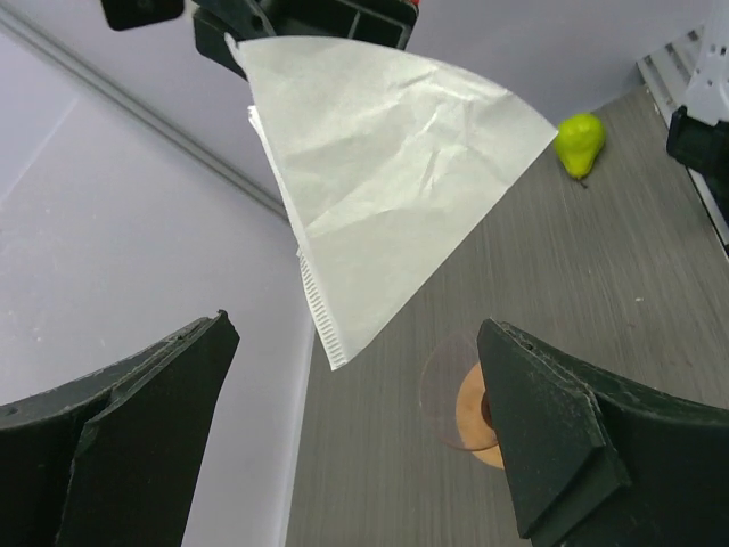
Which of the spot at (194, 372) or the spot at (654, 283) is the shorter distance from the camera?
The spot at (194, 372).
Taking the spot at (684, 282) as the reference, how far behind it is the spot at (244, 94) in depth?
11.3 inches.
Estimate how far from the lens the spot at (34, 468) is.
2.4 inches.
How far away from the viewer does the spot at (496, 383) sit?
5.3 inches.
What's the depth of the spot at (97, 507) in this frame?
3.0 inches.
